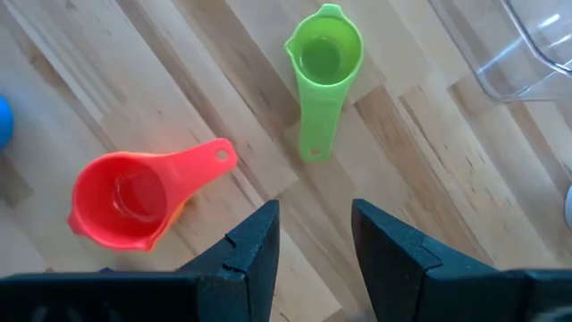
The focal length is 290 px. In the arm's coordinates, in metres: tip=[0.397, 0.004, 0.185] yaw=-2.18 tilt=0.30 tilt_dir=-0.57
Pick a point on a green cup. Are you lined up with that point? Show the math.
Green cup: pixel (323, 59)
Where the gripper would land: (304, 167)
Error right in the image ≈ 0.018 m
Error up in the image ≈ 0.107 m
Image right, in the arm's axes = (cos(yaw), sin(yaw)) = (cos(-2.18), sin(-2.18)) = (-0.572, -0.820)
Image up, in the arm's axes = (-sin(yaw), cos(yaw)) = (0.820, -0.572)
Move = error right × image right + error up × image up = 0.018 × (-0.572, -0.820) + 0.107 × (0.820, -0.572) = (0.077, -0.076) m
Goal = tip + move = (0.397, 0.004) + (0.077, -0.076) = (0.474, -0.072) m
Length of the move = √(0.077² + (-0.076)²) = 0.108 m
Lined up (within 0.02 m)? 0.108 ≥ 0.02, so no
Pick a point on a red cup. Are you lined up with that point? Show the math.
Red cup: pixel (126, 199)
Where the gripper would land: (304, 167)
Error right in the image ≈ -0.176 m
Error up in the image ≈ -0.030 m
Image right, in the arm's axes = (cos(yaw), sin(yaw)) = (cos(-2.18), sin(-2.18)) = (-0.572, -0.820)
Image up, in the arm's axes = (-sin(yaw), cos(yaw)) = (0.820, -0.572)
Move = error right × image right + error up × image up = -0.176 × (-0.572, -0.820) + (-0.030) × (0.820, -0.572) = (0.076, 0.161) m
Goal = tip + move = (0.397, 0.004) + (0.076, 0.161) = (0.473, 0.165) m
Length of the move = √(0.076² + 0.161²) = 0.178 m
Lined up (within 0.02 m)? 0.178 ≥ 0.02, so no
